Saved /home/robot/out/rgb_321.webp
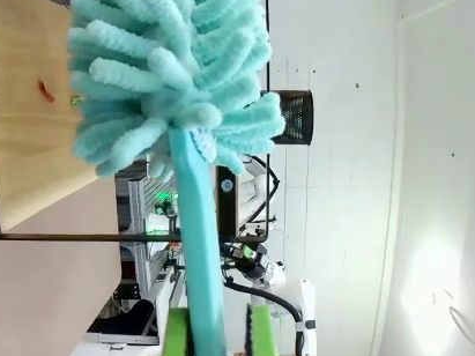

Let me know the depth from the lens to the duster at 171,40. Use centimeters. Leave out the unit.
12.9
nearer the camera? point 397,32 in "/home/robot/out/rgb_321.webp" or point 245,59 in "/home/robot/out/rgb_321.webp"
point 245,59 in "/home/robot/out/rgb_321.webp"
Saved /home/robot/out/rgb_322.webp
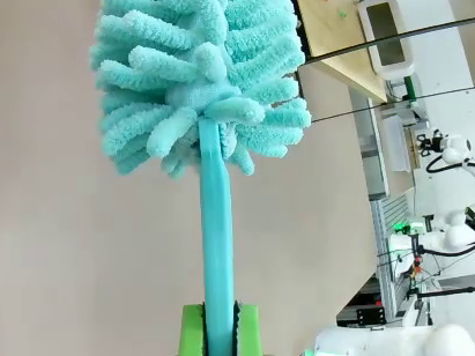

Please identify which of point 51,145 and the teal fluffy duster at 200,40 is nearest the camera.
teal fluffy duster at 200,40
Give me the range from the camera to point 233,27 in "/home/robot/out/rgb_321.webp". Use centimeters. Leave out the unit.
13.6
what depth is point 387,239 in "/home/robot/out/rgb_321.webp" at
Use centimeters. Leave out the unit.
397.1
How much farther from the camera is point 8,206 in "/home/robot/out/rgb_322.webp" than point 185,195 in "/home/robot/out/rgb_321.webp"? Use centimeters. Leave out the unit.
13.1
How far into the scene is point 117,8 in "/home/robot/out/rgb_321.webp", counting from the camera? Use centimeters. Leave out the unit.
13.0
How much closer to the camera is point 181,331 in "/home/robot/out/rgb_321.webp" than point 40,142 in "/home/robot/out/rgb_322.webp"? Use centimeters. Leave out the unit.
16.9
